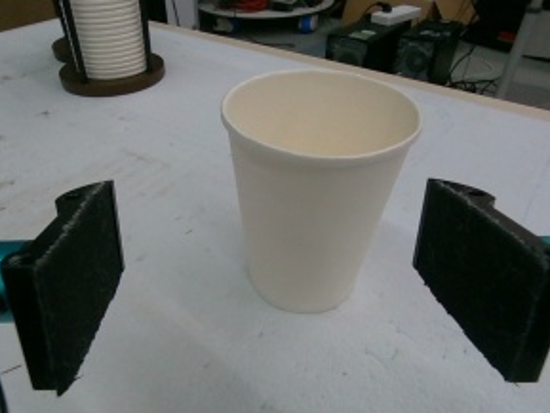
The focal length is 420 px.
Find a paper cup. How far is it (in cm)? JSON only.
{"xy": [318, 185], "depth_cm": 14.0}
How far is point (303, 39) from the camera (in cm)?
260.5
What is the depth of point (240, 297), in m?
0.202
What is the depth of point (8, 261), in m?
0.072
